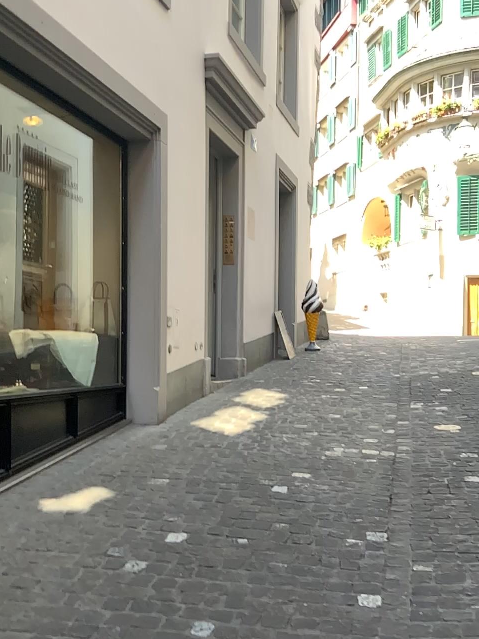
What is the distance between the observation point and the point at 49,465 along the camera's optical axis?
4646 millimetres

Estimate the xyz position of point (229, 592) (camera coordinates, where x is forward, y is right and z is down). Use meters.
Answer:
(2.94, -0.04, 1.02)

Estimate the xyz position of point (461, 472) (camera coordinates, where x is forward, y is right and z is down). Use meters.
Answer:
(4.41, 1.24, 0.86)

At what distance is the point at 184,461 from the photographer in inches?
188

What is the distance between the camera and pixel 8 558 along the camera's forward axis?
10.6ft

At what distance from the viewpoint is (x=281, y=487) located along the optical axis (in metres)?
4.23

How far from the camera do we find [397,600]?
2860 mm

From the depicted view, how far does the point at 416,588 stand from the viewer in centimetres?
294

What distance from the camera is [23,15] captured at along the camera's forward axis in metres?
4.00

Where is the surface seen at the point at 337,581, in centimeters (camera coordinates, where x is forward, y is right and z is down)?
(304, 38, 101)

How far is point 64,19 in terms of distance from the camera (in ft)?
14.8

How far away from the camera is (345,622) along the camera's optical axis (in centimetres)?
271
